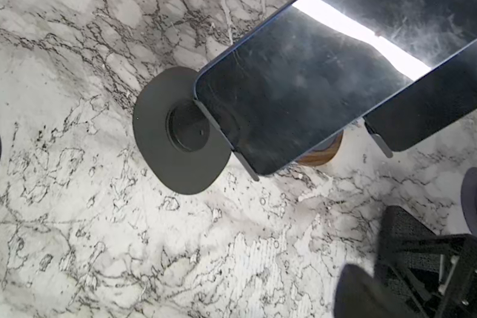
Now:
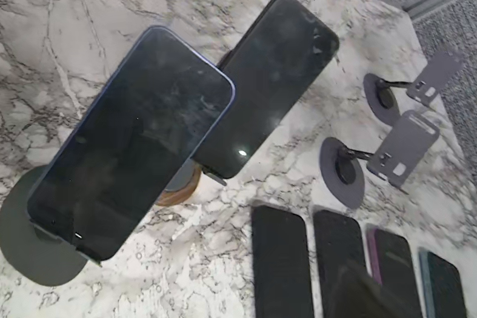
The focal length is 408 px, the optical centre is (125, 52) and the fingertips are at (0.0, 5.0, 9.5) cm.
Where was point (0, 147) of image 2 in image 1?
[151, 32]
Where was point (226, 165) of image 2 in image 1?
[393, 135]
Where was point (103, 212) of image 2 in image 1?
[277, 119]
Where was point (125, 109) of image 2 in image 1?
[352, 0]
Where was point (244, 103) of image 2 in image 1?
[459, 64]
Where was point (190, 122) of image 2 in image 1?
[424, 42]
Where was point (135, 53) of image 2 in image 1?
out of view
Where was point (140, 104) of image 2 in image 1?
out of view
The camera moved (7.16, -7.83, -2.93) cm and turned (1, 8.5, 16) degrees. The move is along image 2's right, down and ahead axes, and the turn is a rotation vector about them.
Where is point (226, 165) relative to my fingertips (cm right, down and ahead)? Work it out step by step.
Same point in image 1: (393, 135)
Lens distortion: small
Without the rotation = (393, 135) rotated by (-1, -8.5, -16) degrees = (327, 72)
Shift in x = 327 - 226 = 101 px
Pixels from centre = 327 - 125 = 202 px
Depth = (focal length * move right - pixels from centre * move ahead) / shift = (408 * 7.16 - 202 * (-2.93)) / 101 = (2921.28 - (-591.86)) / 101 = 3513.14 / 101 = 34.8 cm
Right of the camera ~ 8.6 cm
Down from the camera ~ 9.0 cm
From the fingertips = (right, down, depth) - fingertips = (8.6, 9.0, 34.8) - (0.0, 5.0, 9.5) = (8.6, 4.0, 25.3) cm
Is that point where the fingertips would close? no
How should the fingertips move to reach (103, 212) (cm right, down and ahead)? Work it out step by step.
Same point in image 1: (277, 119)
Lens distortion: small
Without the rotation = (277, 119) rotated by (-1, -8.5, -16) degrees = (225, 89)
Shift in y = 89 - 212 = -123 px
Pixels from centre = 89 - 52 = 37 px
Depth = (focal length * move down - pixels from centre * move ahead) / shift = (408 * (-7.83) - 37 * (-2.93)) / (-123) = (-3194.64 - (-108.41)) / (-123) = -3086.23 / (-123) = 25.1 cm
Right of the camera ~ -1.4 cm
Down from the camera ~ 9.2 cm
From the fingertips = (right, down, depth) - fingertips = (-1.4, 9.2, 25.1) - (0.0, 5.0, 9.5) = (-1.4, 4.2, 15.6) cm
Is that point where the fingertips would close? no
